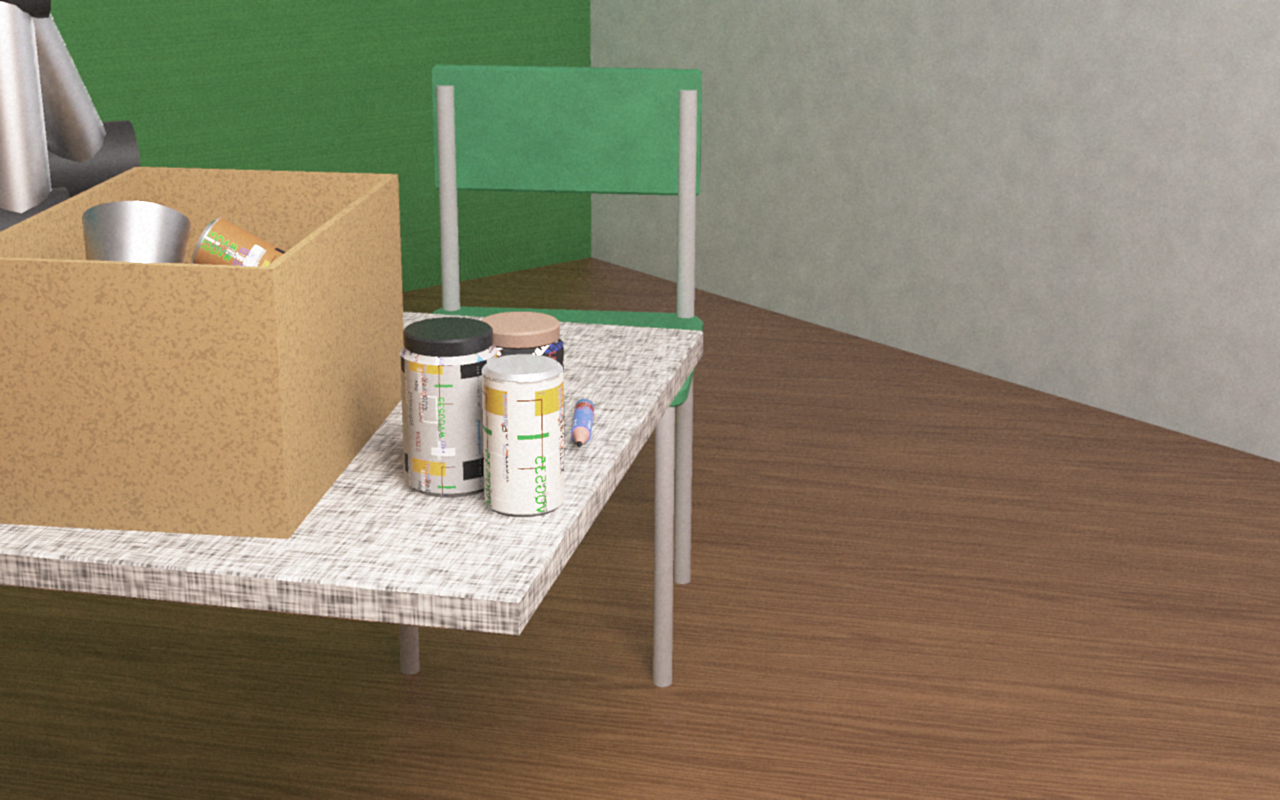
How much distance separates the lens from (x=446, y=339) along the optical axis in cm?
151.1

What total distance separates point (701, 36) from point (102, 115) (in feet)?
4.953

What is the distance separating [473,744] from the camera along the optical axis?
2.552 metres

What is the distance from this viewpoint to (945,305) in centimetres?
428.0

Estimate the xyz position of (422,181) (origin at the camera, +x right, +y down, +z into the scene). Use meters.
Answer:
(-0.574, -0.577, 4.872)

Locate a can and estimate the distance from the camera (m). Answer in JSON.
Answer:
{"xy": [523, 435], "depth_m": 1.484}

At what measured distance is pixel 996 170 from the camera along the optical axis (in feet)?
13.405

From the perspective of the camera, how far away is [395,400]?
178.2 cm

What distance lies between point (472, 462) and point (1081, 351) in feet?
8.840

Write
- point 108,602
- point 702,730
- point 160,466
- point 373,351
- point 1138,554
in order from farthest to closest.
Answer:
point 1138,554 > point 108,602 > point 702,730 > point 373,351 > point 160,466

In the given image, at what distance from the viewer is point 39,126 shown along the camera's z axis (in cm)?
170.7

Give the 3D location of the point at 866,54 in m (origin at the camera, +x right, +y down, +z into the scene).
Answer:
(0.530, -0.809, 4.321)

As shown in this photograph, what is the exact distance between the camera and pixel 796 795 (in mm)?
2425

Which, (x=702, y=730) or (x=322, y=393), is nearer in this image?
(x=322, y=393)

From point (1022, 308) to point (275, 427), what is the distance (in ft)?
9.541

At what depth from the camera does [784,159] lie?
181.26 inches

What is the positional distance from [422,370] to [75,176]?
1.662ft
